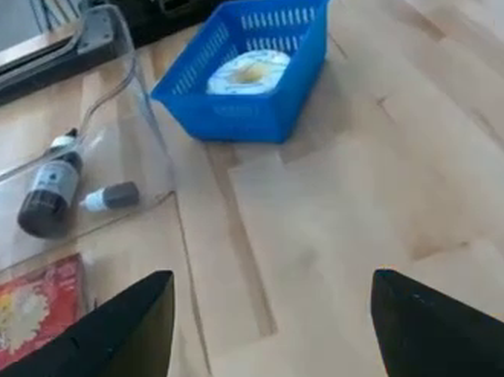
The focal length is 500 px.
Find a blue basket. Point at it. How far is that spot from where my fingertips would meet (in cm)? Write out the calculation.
Where the fingertips would meet: at (276, 288), depth ≈ 11.0 cm
Blue basket: at (278, 22), depth ≈ 46.0 cm
Ahead = object depth - fingertip depth = 46.0 - 11.0 = 35.0 cm
Right of the fingertips ≈ 3.5 cm
Down from the fingertips ≈ -18.6 cm
Total distance = √(ahead² + right² + down²) = √(35.0² + 3.5² + (-18.6)²) = 39.8 cm
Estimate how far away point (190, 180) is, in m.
0.401
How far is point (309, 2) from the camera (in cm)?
43.5
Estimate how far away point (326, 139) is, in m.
0.385
